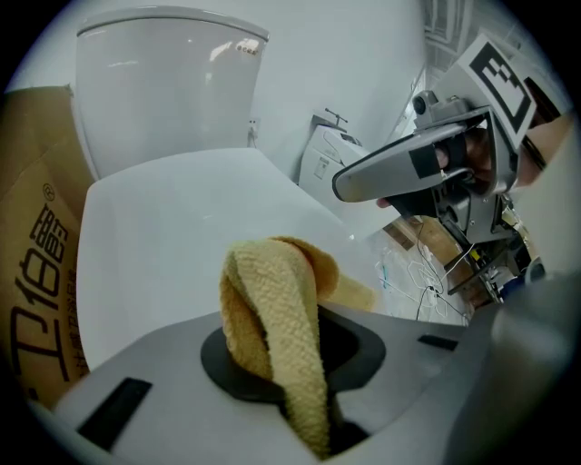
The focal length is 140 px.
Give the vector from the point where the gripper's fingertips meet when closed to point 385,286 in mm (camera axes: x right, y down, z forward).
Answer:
(594, 289, 633)

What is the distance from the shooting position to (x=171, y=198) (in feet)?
0.487

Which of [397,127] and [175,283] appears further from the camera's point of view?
[397,127]

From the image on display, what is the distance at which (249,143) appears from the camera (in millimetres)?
521

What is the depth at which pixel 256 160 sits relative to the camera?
27.2 cm

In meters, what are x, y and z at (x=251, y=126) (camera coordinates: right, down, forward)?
(-0.158, -0.433, 0.464)

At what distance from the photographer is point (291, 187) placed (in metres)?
0.259

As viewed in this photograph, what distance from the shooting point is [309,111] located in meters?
0.587

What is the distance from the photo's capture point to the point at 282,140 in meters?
0.632

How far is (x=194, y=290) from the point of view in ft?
0.357

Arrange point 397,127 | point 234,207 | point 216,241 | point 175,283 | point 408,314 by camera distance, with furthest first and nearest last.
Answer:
point 397,127 > point 408,314 > point 234,207 > point 216,241 > point 175,283

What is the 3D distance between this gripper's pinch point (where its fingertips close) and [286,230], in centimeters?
10.1

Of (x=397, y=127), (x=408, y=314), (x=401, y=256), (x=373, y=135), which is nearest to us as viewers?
(x=408, y=314)

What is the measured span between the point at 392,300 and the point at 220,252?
0.996 m

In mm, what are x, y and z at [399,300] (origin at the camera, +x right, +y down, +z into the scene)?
(722, 446, 715)

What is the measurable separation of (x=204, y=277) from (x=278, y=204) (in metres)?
0.148

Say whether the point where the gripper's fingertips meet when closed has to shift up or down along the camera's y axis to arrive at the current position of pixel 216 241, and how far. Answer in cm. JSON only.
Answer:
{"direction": "up", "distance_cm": 4.4}

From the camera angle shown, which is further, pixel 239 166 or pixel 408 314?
pixel 408 314

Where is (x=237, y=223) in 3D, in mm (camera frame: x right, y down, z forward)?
(-69, -12, 170)

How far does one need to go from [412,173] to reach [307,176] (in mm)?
768

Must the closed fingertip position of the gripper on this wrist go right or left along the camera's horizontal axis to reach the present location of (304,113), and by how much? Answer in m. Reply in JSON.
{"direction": "right", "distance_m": 0.064}

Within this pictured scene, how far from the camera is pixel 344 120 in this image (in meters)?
0.728

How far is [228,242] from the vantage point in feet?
0.494

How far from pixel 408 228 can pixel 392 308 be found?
0.854 metres

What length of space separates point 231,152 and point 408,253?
1.527 meters

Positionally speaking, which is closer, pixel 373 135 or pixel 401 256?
pixel 401 256

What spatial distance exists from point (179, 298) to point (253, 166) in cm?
25.1
